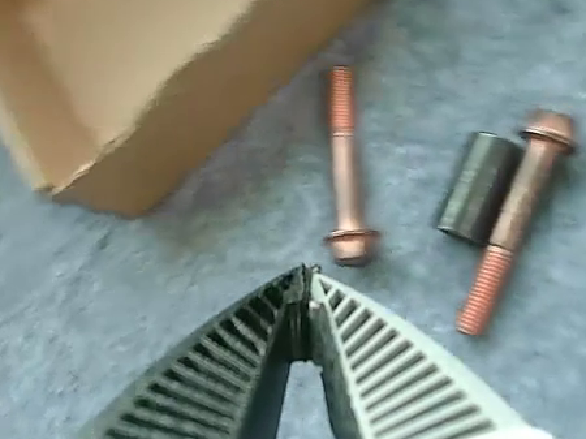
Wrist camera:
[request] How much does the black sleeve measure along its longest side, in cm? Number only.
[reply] 3.4
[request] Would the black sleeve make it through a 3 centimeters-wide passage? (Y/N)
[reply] Y
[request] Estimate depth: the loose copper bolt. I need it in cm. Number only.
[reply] 20.4
